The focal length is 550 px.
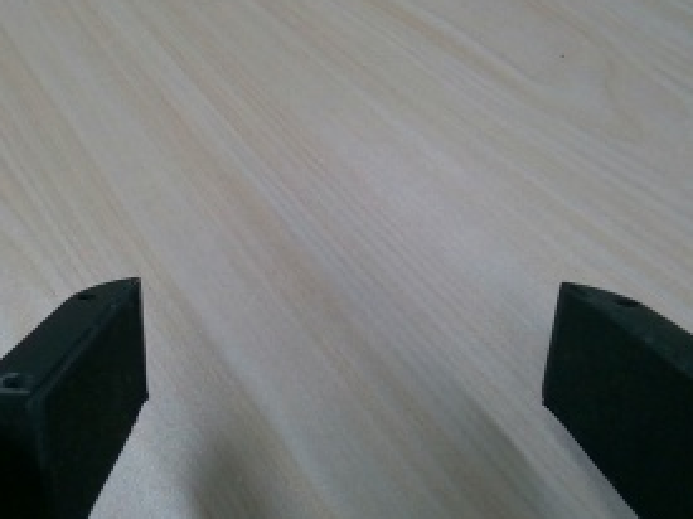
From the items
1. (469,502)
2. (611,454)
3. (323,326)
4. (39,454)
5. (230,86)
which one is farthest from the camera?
(230,86)

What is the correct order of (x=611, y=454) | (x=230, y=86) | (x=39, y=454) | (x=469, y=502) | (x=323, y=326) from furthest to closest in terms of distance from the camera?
(x=230, y=86), (x=323, y=326), (x=469, y=502), (x=611, y=454), (x=39, y=454)

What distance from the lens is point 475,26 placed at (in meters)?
0.188

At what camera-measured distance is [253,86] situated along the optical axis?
174mm

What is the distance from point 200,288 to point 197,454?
4.1cm

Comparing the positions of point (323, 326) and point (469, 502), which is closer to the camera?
point (469, 502)

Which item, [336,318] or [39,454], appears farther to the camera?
[336,318]

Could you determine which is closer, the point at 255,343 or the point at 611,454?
the point at 611,454

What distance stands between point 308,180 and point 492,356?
0.067m

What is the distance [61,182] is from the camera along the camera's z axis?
0.503 ft

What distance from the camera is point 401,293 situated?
133mm

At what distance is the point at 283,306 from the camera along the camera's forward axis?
0.131 metres

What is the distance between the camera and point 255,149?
0.159 m

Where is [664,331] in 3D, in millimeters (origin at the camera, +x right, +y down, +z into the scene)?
(43, 10, 79)

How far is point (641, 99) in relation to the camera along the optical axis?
0.549 ft

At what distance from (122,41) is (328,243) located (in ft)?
0.378

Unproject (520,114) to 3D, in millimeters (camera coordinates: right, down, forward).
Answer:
(50, -42, 165)

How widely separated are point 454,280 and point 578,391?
0.160 feet

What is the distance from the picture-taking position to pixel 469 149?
0.158 meters

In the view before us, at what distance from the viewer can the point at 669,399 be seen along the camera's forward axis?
73 mm

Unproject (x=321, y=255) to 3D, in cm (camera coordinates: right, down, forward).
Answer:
(-0.7, -0.1, 13.9)

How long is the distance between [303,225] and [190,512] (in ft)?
0.241

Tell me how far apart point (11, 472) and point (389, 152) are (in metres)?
0.124
